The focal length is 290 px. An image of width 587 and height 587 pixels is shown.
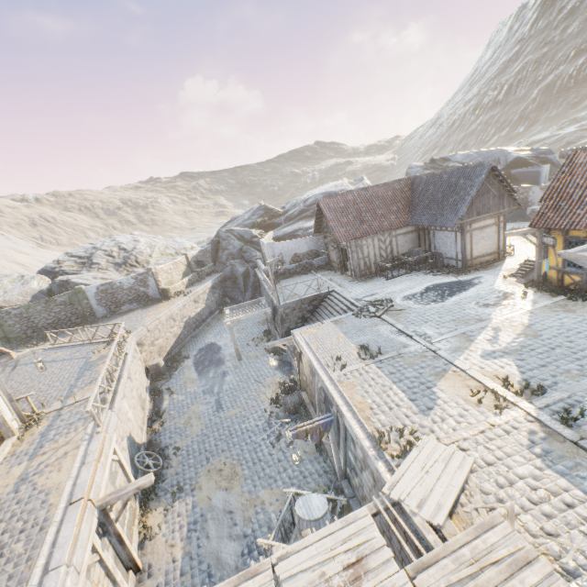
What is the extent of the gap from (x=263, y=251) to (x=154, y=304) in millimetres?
11698

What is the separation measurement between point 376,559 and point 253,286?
28.3m

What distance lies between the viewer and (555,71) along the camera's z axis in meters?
74.5

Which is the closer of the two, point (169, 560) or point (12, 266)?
point (169, 560)

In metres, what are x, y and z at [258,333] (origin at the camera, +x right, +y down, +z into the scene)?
(-2.90, 3.28, 24.14)

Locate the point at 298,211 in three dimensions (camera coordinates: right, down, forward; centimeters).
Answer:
(67, -1095, 3916)

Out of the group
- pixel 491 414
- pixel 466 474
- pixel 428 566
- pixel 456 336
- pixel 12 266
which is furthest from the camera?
pixel 12 266

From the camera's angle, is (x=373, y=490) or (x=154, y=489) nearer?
(x=373, y=490)

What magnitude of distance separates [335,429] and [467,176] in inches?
640

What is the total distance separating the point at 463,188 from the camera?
17.3 m

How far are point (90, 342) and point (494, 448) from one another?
920 inches

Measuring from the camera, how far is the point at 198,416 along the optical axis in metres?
15.6

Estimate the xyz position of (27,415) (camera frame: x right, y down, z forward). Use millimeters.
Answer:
(-11337, 5189, 12531)

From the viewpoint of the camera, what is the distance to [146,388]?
18.8 meters

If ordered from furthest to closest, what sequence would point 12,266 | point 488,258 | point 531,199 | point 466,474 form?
point 12,266
point 531,199
point 488,258
point 466,474

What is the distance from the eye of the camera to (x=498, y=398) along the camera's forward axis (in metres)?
8.16

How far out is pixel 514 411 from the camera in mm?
7777

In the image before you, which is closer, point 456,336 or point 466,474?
point 466,474

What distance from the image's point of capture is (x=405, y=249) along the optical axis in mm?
21422

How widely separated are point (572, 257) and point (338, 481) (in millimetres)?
10938

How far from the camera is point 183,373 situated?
2042 centimetres

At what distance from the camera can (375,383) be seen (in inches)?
395

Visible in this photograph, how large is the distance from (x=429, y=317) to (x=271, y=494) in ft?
32.3
